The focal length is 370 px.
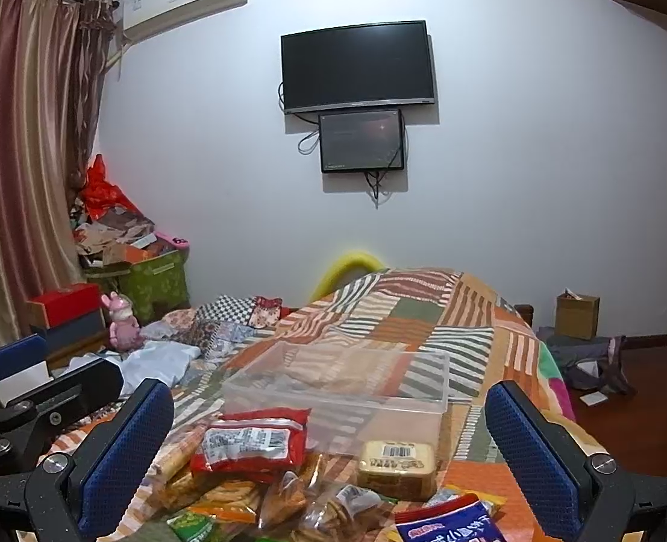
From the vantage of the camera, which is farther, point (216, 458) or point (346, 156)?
point (346, 156)

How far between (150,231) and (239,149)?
0.73 meters

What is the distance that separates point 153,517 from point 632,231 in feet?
7.21

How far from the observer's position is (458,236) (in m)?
1.73

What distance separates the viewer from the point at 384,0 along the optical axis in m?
1.52

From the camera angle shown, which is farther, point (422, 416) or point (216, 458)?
point (422, 416)

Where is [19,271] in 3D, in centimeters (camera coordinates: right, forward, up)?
(-156.3, 137.3, 1.1)

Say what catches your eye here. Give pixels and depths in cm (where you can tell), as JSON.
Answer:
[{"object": "red bag", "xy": [251, 439], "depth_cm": 30.9}, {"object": "bed", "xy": [514, 345], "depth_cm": 63.9}, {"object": "clear plastic bin", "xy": [338, 394]}, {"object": "green pea bag", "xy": [200, 536], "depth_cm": 24.0}, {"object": "tan box", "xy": [399, 463], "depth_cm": 31.5}]

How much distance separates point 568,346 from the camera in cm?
139.7

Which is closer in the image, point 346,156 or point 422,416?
point 422,416

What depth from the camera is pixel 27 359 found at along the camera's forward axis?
16.9cm

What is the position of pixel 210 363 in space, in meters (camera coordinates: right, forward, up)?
(-0.396, 1.134, -0.298)

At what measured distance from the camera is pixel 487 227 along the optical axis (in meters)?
1.69

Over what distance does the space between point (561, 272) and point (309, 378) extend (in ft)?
5.32

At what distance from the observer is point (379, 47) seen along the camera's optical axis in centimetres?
153.2

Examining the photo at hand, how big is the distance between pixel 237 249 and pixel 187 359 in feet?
3.43

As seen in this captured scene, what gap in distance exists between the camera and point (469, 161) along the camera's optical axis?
1.64 metres

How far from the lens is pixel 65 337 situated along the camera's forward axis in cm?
105.2
